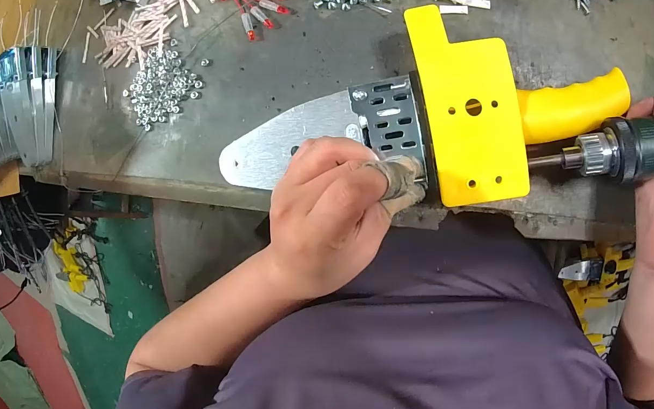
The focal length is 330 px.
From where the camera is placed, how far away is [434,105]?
18.5cm

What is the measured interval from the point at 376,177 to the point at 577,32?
0.220m

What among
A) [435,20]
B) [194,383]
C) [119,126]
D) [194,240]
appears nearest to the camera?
[435,20]

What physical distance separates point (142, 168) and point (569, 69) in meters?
0.395

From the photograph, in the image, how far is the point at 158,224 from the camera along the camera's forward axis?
1.266 meters

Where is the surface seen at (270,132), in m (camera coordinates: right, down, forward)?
(-0.042, -0.054, 0.239)

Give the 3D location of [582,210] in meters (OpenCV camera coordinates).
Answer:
(0.204, 0.006, 0.206)

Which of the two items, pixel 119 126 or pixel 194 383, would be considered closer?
pixel 194 383

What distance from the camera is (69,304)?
5.201ft

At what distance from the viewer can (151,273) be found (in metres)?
1.373

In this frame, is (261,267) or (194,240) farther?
(194,240)

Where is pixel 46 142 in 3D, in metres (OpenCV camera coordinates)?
(-0.367, -0.079, 0.314)

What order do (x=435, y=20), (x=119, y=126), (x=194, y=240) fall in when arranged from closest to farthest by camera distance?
(x=435, y=20) < (x=119, y=126) < (x=194, y=240)

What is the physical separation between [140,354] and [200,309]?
10.3 centimetres

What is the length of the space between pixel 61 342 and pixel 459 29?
287.9 cm

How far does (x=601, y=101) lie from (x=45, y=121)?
22.41 inches

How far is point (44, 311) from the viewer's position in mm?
1747

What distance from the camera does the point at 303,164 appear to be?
0.629 ft

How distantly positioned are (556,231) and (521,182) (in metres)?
0.076

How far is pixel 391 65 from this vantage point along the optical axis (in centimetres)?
22.6

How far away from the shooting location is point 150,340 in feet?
0.923

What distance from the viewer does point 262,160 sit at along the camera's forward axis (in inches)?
9.70
